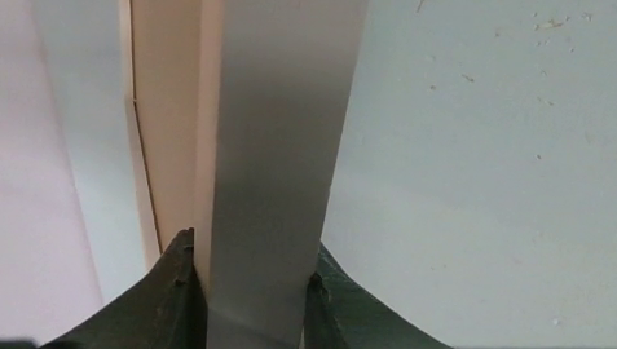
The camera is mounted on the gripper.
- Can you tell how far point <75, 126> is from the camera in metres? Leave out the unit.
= 0.557
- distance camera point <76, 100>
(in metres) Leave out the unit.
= 0.535
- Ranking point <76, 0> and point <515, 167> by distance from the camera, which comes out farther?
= point <76, 0>
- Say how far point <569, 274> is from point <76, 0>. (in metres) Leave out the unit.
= 0.426
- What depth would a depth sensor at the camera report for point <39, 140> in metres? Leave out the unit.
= 0.586
